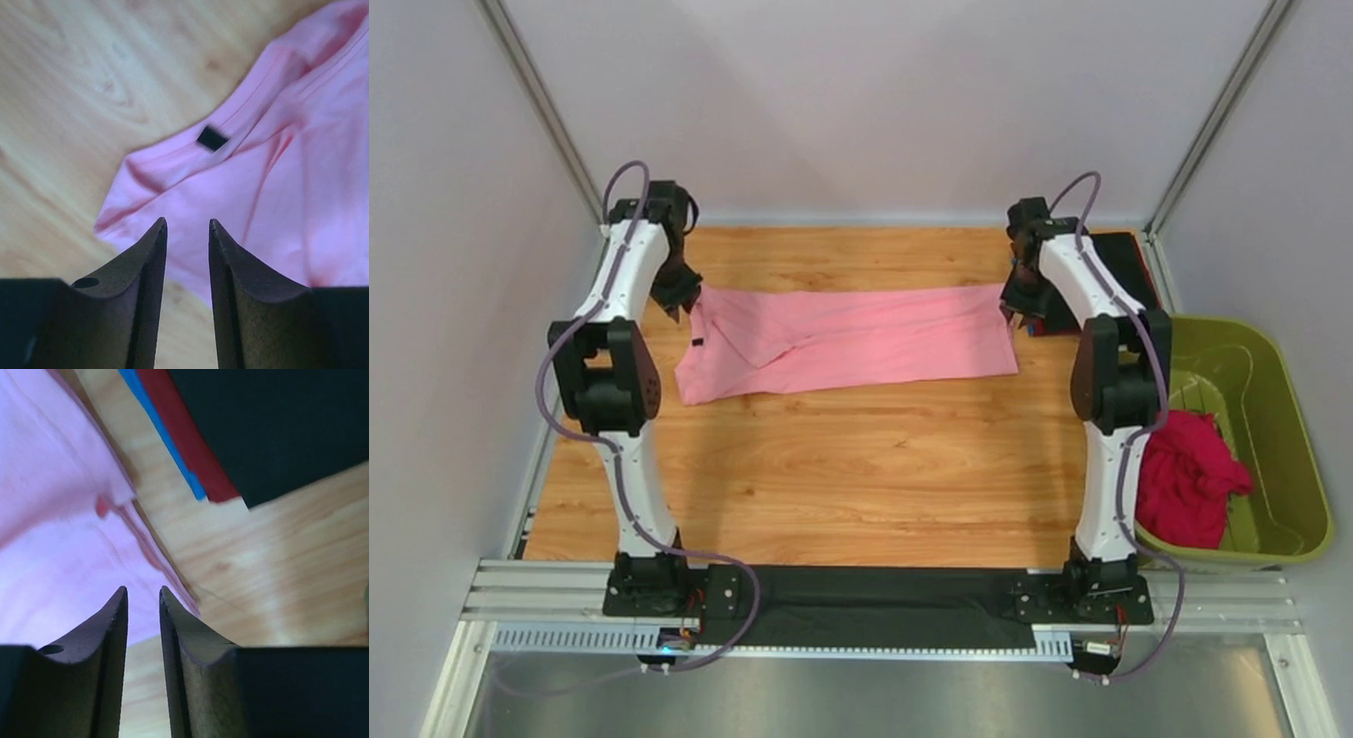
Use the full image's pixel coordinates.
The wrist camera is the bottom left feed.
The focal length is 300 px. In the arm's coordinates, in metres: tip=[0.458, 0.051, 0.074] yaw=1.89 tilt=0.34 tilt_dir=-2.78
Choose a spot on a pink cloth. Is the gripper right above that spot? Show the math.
Pink cloth: at (3, 522)
Spot straight below the gripper: (145, 543)
Gap right in the image: about -0.090 m
Gap up in the image: about 0.016 m
Image right, in the arm's axes = (cos(yaw), sin(yaw)) = (cos(1.89), sin(1.89)) = (-0.314, 0.949)
Image up, in the arm's axes = (-sin(yaw), cos(yaw)) = (-0.949, -0.314)
Move = gap right * image right + gap up * image up = -0.090 * (-0.314, 0.949) + 0.016 * (-0.949, -0.314) = (0.013, -0.090) m
Goal = tip + move = (0.458, 0.051) + (0.013, -0.090) = (0.471, -0.039) m
Length of the move = sqrt(0.013^2 + (-0.090)^2) = 0.091 m
Lined up (within 0.02 m)? 0.091 >= 0.02, so no
